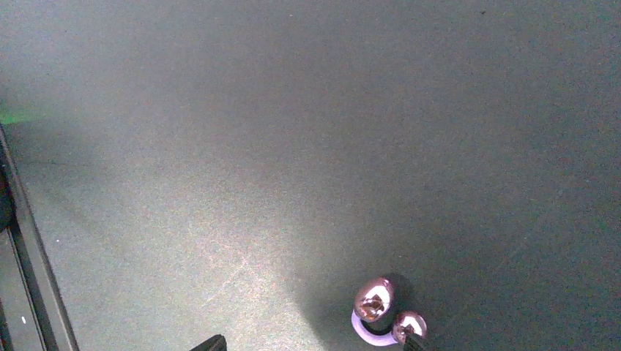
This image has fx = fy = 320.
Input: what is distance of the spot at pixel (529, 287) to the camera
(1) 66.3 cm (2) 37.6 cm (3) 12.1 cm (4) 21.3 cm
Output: (3)
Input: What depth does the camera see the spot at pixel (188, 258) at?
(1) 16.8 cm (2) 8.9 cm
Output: (1)
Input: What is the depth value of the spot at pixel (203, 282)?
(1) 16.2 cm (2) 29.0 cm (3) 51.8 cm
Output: (1)
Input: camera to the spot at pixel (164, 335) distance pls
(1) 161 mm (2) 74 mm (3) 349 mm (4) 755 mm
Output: (1)
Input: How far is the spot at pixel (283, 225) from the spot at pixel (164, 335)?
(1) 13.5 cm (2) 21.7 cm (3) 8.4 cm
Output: (3)
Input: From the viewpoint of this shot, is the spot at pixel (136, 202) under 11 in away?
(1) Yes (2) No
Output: (1)
